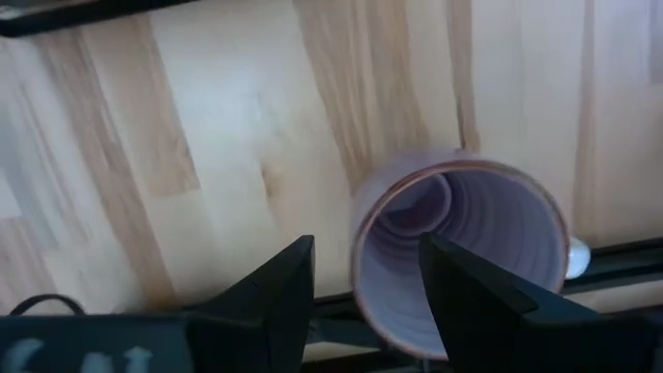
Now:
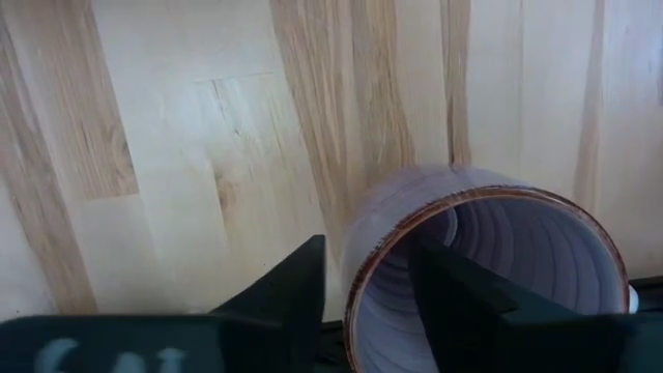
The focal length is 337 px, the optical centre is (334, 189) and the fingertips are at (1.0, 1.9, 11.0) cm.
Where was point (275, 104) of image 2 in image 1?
[308, 109]
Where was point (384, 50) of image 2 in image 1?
[399, 57]
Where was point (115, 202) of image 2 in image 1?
[182, 198]
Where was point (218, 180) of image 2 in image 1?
[264, 176]
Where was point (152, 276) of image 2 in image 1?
[214, 256]
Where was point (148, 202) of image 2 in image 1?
[208, 196]
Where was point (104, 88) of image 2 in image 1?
[168, 107]
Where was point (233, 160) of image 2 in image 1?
[276, 158]
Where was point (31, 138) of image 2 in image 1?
[114, 150]
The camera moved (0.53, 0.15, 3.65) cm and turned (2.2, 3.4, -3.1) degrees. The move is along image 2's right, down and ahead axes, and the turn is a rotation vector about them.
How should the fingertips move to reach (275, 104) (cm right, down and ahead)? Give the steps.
Match in image 1: (308, 109)
Lens distortion: small
Without the rotation = (308, 109) rotated by (-2.2, -3.4, 3.1) degrees = (292, 120)
Shift in x = 292 - 275 = 17 px
Pixels from centre = 292 - 334 = -42 px
Depth = (focal length * move right - pixels from centre * move ahead) / shift = (337 * 0.53 - (-42) * 3.65) / 17 = (178.61 - (-153.3)) / 17 = 331.91 / 17 = 19.5 cm
Right of the camera = (x - centre x) * depth / focal length = (275 - 334) * 19.5 / 337 = -3.4 cm
Down from the camera = (y - centre y) * depth / focal length = (104 - 189) * 19.5 / 337 = -4.9 cm
Offset = (right, down, depth) - fingertips = (-3.4, -4.9, 19.5) - (1.0, 1.9, 11.0) = (-4.4, -6.8, 8.5) cm
Between the fingers? no
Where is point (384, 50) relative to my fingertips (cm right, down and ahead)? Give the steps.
Match in image 1: (399, 57)
Lens distortion: small
Without the rotation = (399, 57) rotated by (-2.2, -3.4, 3.1) degrees = (384, 76)
Shift in y = 76 - 50 = 26 px
Pixels from centre = 76 - 189 = -113 px
Depth = (focal length * move down - pixels from centre * move ahead) / shift = (337 * 0.15 - (-113) * 3.65) / 26 = (50.55 - (-412.45)) / 26 = 463 / 26 = 17.8 cm
Right of the camera = (x - centre x) * depth / focal length = (384 - 334) * 17.8 / 337 = 2.6 cm
Down from the camera = (y - centre y) * depth / focal length = (50 - 189) * 17.8 / 337 = -7.3 cm
Offset = (right, down, depth) - fingertips = (2.6, -7.3, 17.8) - (1.0, 1.9, 11.0) = (1.6, -9.2, 6.8) cm
Between the fingers? no
